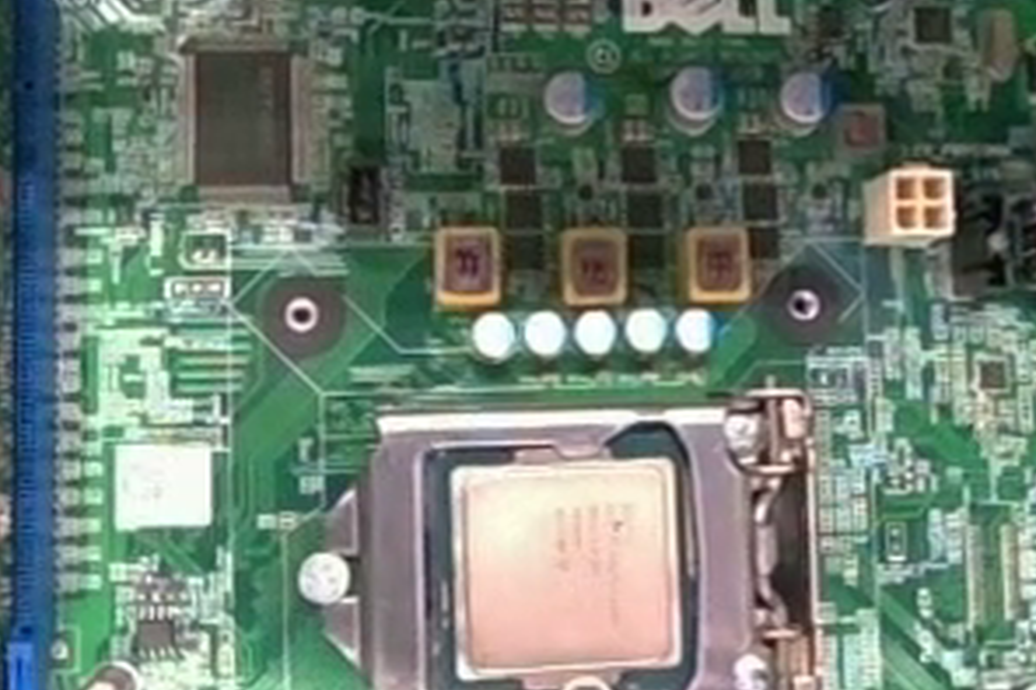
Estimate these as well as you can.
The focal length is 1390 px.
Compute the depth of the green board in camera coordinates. 21.5 cm
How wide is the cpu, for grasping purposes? 3.3 cm
